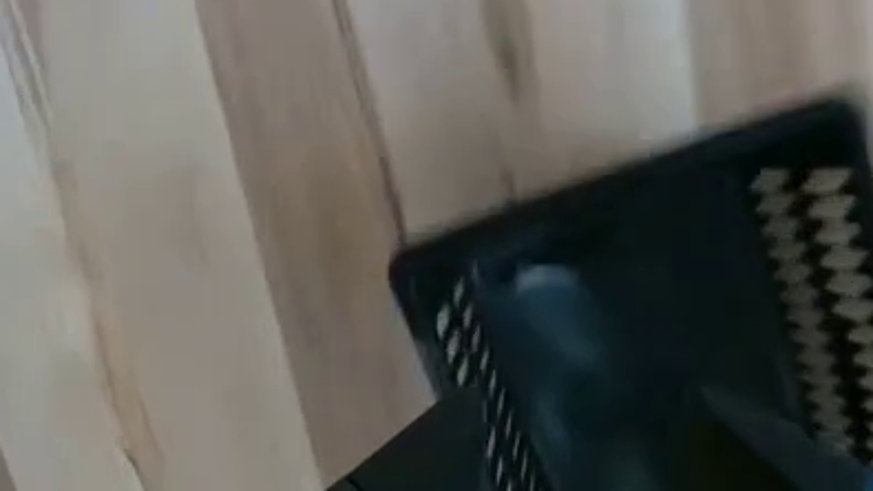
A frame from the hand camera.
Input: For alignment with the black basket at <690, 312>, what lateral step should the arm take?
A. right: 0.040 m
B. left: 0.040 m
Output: A. right: 0.040 m
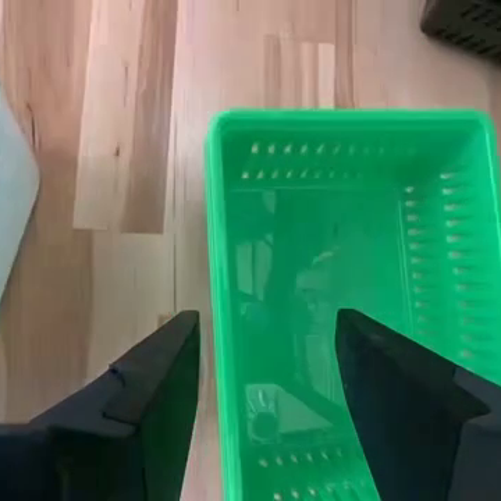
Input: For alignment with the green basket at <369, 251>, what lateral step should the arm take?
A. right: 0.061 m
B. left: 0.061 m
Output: A. right: 0.061 m
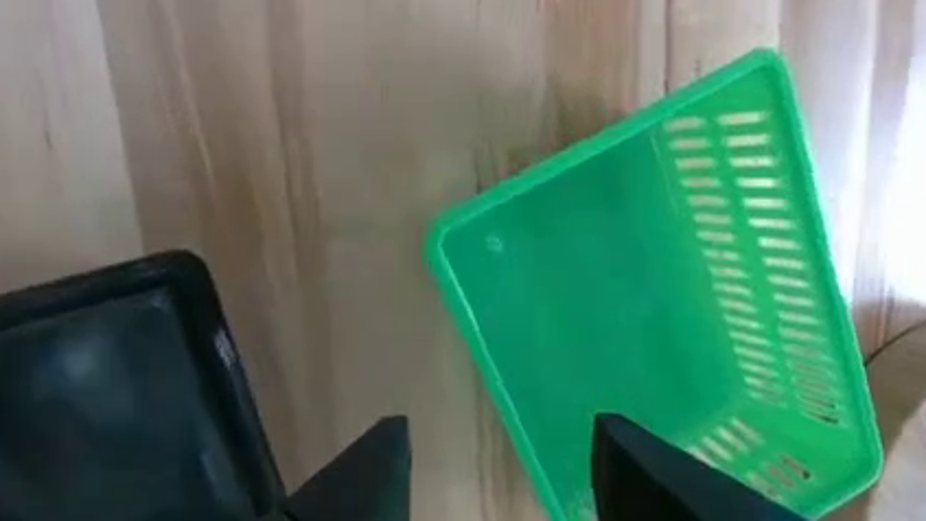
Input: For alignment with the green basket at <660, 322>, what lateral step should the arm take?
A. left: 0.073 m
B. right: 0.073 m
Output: B. right: 0.073 m
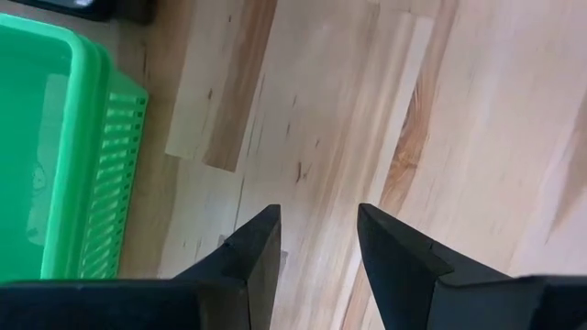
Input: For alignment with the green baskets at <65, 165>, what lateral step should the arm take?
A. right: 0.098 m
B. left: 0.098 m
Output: B. left: 0.098 m
